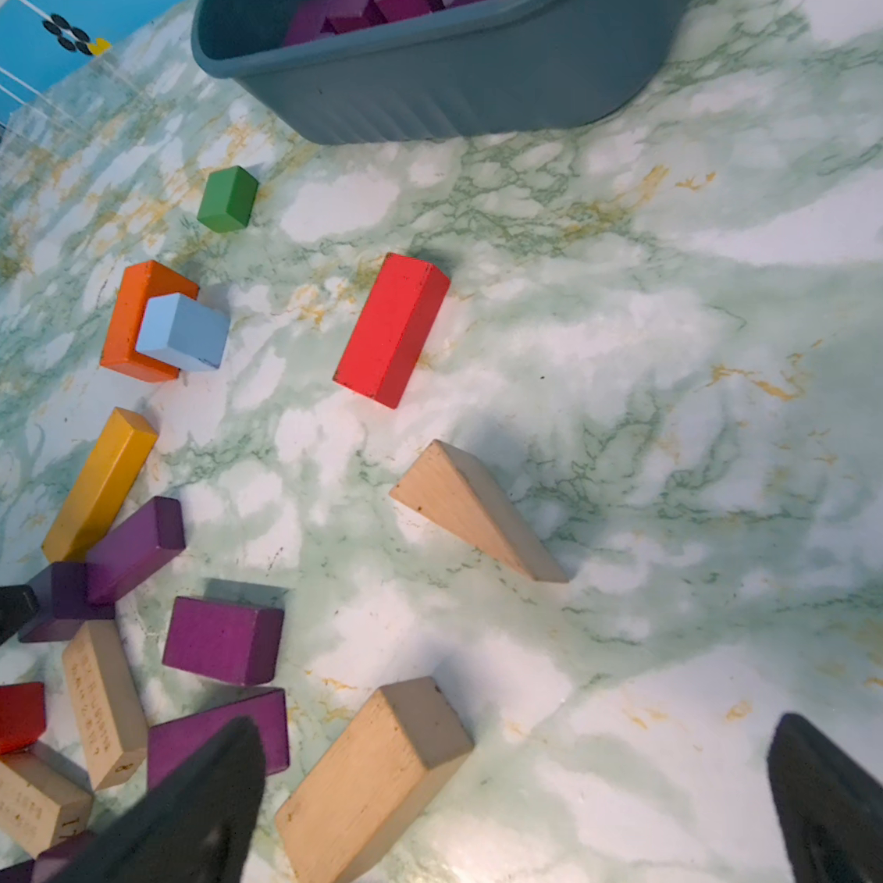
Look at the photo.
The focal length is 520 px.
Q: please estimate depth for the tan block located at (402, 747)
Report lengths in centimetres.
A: Close to 15.8 centimetres.
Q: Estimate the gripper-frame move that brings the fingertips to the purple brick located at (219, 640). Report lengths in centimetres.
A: In the end effector's own frame, reaching the purple brick located at (219, 640) takes a move of 12.1 centimetres to the left, 8.0 centimetres down and 10.1 centimetres forward.
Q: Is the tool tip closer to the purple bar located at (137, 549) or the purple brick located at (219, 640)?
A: That would be the purple brick.
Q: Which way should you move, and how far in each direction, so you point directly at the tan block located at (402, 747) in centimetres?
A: Roughly 3.1 centimetres to the left and 5.9 centimetres down.
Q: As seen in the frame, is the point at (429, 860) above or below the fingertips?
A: In the frame, the point at (429, 860) is below the fingertips.
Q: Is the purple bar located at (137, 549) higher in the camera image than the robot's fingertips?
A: Yes.
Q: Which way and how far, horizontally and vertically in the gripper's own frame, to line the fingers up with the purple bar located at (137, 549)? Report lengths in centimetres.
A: The alignment correction needed for the purple bar located at (137, 549) in the end effector's frame is 18.8 centimetres to the left and 7.5 centimetres down.
